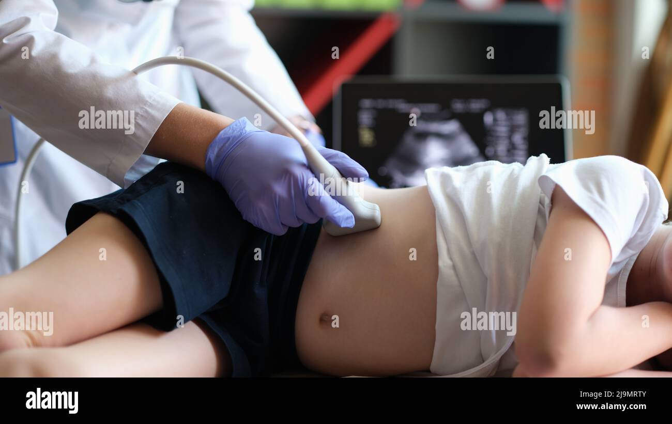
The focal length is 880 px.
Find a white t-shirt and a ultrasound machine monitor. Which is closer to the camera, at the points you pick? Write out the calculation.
White t-shirt: pixel (512, 239), depth: about 80.4 cm
Ultrasound machine monitor: pixel (446, 123), depth: about 144.3 cm
Depths: 80.4 < 144.3
Answer: white t-shirt
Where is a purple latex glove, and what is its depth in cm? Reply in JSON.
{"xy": [275, 178], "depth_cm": 79.7}
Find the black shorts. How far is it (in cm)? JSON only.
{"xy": [215, 263], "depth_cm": 78.8}
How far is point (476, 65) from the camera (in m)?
2.160
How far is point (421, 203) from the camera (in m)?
0.867
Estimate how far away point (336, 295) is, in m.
0.830
